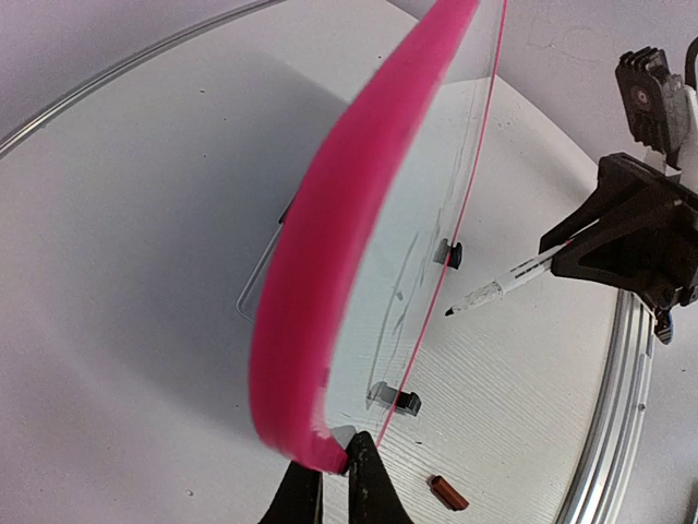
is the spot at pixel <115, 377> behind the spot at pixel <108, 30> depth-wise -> No.
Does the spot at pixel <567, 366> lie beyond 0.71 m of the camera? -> No.
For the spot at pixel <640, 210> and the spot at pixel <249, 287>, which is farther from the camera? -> spot at pixel <249, 287>
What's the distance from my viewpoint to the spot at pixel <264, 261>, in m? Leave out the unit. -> 0.317
